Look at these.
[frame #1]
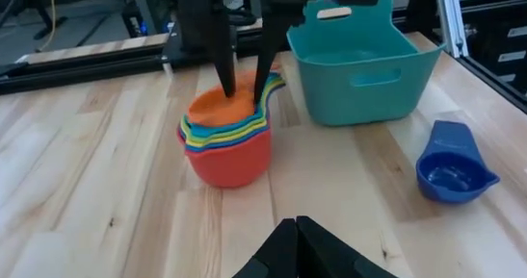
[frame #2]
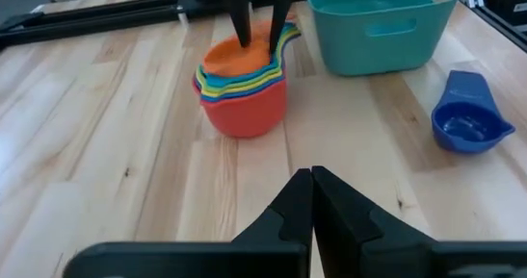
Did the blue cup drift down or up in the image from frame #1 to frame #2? Up
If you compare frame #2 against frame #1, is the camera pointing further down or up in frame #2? Down
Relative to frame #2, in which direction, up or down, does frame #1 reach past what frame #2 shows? Up
